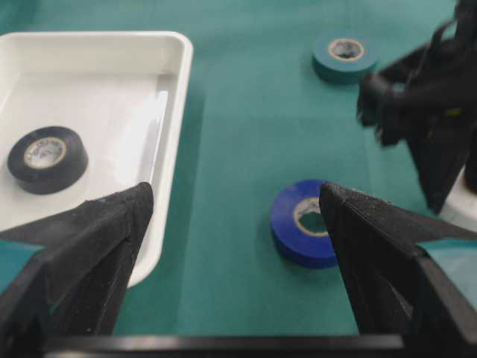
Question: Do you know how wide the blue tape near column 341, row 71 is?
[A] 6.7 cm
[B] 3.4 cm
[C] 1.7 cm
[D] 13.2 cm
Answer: A

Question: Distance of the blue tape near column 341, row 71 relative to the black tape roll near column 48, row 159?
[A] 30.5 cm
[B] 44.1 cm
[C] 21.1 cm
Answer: A

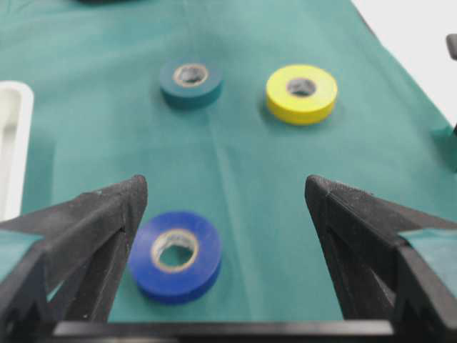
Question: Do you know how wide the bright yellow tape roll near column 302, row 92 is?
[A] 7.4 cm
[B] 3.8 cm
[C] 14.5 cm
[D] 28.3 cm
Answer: A

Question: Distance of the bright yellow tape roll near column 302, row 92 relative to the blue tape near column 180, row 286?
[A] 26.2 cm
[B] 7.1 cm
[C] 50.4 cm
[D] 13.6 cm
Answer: A

